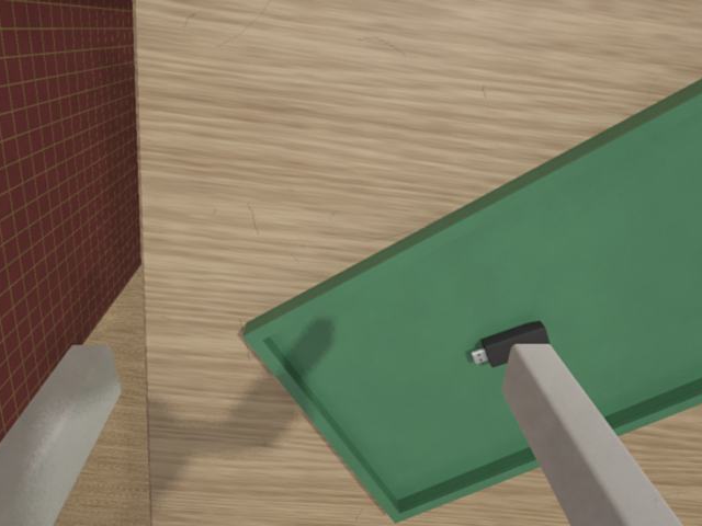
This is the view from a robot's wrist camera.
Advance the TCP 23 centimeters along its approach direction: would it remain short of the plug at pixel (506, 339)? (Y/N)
N

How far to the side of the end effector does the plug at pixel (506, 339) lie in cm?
Estimate: 9.9 centimeters right.

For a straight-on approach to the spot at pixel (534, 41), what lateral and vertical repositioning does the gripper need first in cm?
It needs 9.0 centimeters right and 7.0 centimeters up.

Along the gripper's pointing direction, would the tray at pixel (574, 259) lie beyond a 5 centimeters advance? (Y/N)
Y

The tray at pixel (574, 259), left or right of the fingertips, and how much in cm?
Roughly 12.7 centimeters right.

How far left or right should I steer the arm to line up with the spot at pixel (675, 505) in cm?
That's 23.7 centimeters right.

